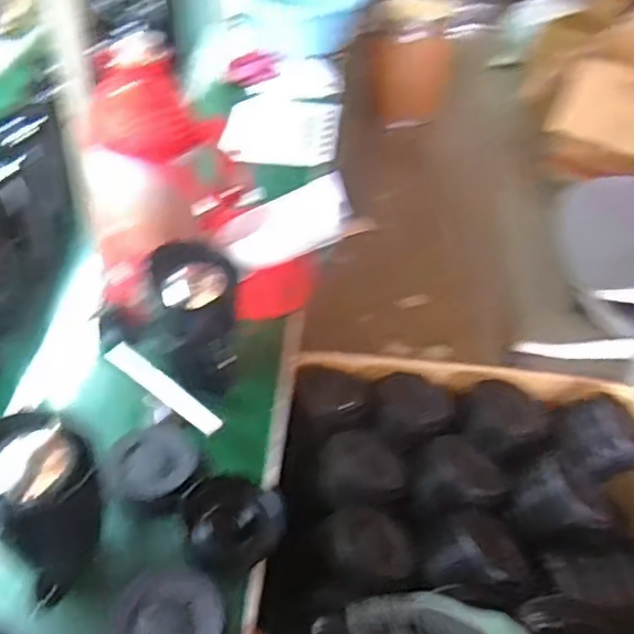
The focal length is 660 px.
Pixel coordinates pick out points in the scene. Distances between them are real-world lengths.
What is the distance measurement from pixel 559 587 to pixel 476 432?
9.06 inches

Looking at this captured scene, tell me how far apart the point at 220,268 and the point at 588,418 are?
1.894 ft

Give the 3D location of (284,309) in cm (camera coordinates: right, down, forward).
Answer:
(-5.3, -0.9, 104.0)

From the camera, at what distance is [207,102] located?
1.889 m

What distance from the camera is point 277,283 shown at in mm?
1031

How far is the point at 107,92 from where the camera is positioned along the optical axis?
87.2 centimetres

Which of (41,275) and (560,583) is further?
(41,275)

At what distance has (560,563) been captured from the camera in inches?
34.97

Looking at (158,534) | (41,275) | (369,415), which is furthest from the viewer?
(41,275)

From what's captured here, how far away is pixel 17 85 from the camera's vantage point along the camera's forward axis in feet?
4.176

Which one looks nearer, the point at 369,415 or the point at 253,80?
the point at 369,415

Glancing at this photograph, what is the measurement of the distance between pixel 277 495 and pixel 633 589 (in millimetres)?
493

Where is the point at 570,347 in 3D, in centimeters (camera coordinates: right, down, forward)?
(85.6, 11.3, 237.0)

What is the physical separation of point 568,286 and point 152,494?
6.449 ft

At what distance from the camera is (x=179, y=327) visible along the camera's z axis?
0.858 metres

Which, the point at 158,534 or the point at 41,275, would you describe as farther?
the point at 41,275

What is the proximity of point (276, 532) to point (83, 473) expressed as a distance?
25.4 cm

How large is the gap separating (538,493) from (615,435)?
15.4 centimetres

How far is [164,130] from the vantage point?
88.8cm

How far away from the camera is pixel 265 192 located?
1397 mm

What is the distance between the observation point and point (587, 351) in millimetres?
2175

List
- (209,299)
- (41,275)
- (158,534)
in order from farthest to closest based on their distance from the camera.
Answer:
1. (41,275)
2. (209,299)
3. (158,534)

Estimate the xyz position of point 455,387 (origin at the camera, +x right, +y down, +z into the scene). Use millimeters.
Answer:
(216, 114, 1069)
